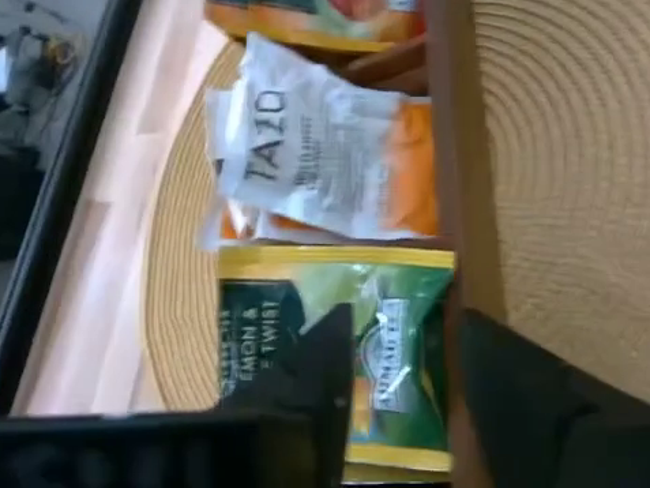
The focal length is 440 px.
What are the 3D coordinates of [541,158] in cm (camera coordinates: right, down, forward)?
(9.0, -3.6, 17.6)

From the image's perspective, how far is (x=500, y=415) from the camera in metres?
0.078

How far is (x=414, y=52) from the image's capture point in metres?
0.163

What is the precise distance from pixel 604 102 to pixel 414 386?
0.137 m

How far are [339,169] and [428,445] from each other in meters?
0.093

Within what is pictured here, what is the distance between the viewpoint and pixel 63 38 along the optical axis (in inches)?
103.62

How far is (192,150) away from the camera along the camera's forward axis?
311 mm

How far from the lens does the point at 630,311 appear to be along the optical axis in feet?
0.472

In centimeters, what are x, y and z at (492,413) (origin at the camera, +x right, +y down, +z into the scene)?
(3.2, 3.3, 8.1)

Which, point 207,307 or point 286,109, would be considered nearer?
point 286,109

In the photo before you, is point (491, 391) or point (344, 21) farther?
point (344, 21)

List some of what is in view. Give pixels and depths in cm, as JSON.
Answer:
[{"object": "yellow-green tea packet", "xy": [390, 356], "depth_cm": 13.2}]

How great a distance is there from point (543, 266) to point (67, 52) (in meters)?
3.040

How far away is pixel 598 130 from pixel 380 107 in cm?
8.8

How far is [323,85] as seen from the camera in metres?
0.161

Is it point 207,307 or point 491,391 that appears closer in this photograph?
point 491,391

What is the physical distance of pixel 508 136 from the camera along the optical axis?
186 millimetres

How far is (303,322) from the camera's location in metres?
0.146
